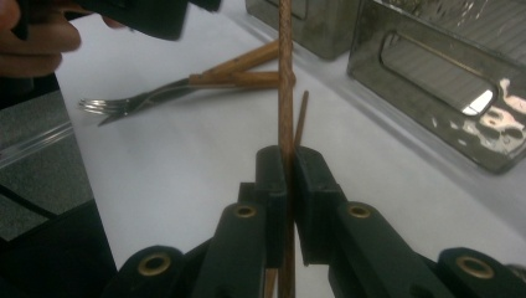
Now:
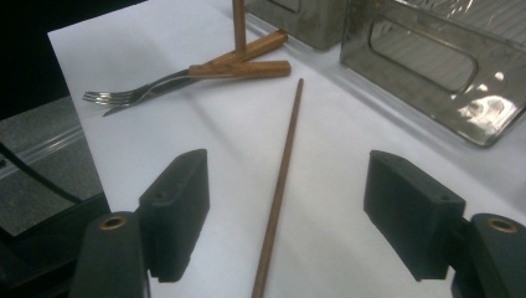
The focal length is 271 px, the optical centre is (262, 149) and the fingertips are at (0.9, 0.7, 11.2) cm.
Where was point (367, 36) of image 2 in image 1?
[378, 51]
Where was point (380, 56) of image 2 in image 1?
[390, 71]
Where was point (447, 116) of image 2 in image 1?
[459, 139]
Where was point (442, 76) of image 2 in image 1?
[455, 95]
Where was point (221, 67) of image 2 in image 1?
[222, 76]
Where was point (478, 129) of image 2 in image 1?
[491, 155]
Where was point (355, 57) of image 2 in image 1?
[363, 69]
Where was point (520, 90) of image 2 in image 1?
out of view
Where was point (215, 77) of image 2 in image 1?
[215, 87]
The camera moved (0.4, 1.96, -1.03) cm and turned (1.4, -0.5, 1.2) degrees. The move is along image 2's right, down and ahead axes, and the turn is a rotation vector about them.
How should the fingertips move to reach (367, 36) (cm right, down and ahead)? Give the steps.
Match in image 1: (378, 51)
Lens distortion: small
With the camera's turn undone = (378, 51) rotated by (-1.4, 0.5, -1.2) degrees = (378, 56)
Parallax in y = 56 - 36 = 20 px
Pixels from centre = 56 - 149 = -93 px
Depth = (focal length * move down - pixels from centre * move ahead) / parallax = (271 * 1.96 - (-93) * (-1.03)) / 20 = (531.16 - 95.79) / 20 = 435.37 / 20 = 21.8 cm
Right of the camera = (x - centre x) * depth / focal length = (367 - 262) * 21.8 / 271 = 8.4 cm
Down from the camera = (y - centre y) * depth / focal length = (36 - 149) * 21.8 / 271 = -9.1 cm
Offset = (right, down, depth) - fingertips = (8.4, -9.1, 21.8) - (0.9, 0.7, 11.2) = (7.5, -9.8, 10.6) cm
If I closed now, would that point be between the fingertips? no
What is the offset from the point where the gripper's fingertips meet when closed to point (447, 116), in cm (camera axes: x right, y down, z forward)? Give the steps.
Match in image 1: (459, 139)
Lens distortion: small
With the camera's turn undone = (459, 139) rotated by (-1.4, 0.5, -1.2) degrees = (462, 141)
Parallax in y = 141 - 116 = 25 px
Pixels from centre = 141 - 149 = -8 px
Depth = (focal length * move down - pixels from centre * move ahead) / parallax = (271 * 1.96 - (-8) * (-1.03)) / 25 = (531.16 - 8.24) / 25 = 522.92 / 25 = 20.9 cm
Right of the camera = (x - centre x) * depth / focal length = (447 - 262) * 20.9 / 271 = 14.3 cm
Down from the camera = (y - centre y) * depth / focal length = (116 - 149) * 20.9 / 271 = -2.5 cm
Offset = (right, down, depth) - fingertips = (14.3, -2.5, 20.9) - (0.9, 0.7, 11.2) = (13.4, -3.2, 9.7) cm
If I closed now, would that point be between the fingertips? no
